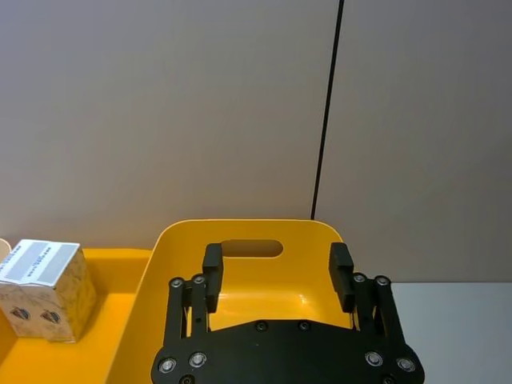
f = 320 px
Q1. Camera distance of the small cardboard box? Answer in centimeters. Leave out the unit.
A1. 30.5

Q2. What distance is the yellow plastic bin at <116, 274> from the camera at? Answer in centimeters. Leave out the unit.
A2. 39.6

